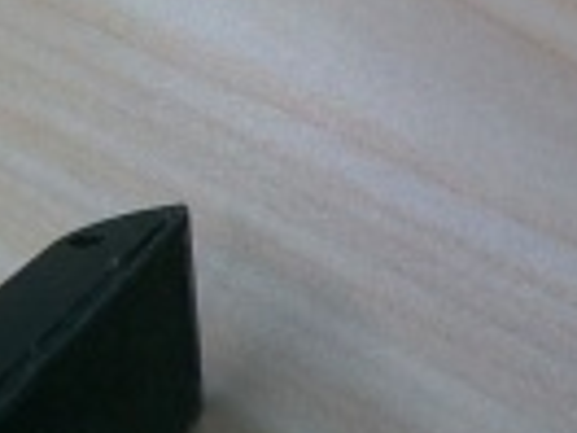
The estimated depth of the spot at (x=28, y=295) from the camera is 0.07 m.
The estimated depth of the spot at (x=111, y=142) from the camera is 0.12 m.
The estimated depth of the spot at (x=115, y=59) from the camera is 0.13 m.
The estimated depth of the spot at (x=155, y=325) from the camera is 0.08 m.
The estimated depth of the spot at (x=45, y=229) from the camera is 0.12 m.
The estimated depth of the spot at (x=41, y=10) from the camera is 0.13 m.
